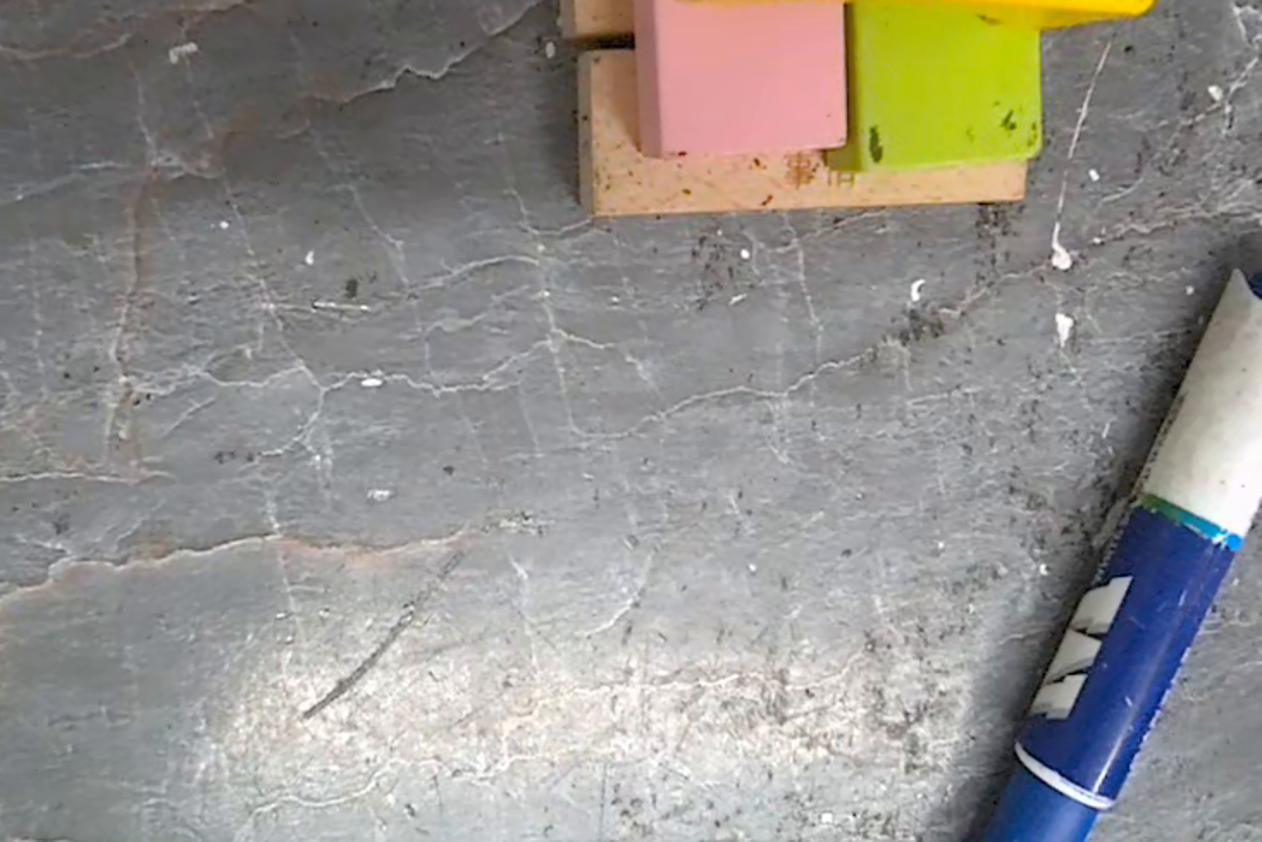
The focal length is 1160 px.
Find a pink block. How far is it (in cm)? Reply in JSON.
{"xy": [737, 64], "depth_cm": 17.1}
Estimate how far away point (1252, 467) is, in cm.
20.4
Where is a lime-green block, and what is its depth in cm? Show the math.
Position in the image: (944, 64)
Opposite edges: (847, 84), (1040, 84)
Apparent size = 1040 - 847 = 193 px
Actual size: about 3.1 cm
Depth = focal length * actual size / apparent size = 1160 * 3.1 / 193 = 18.6 cm
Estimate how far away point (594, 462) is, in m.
0.207
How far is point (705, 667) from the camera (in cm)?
21.6
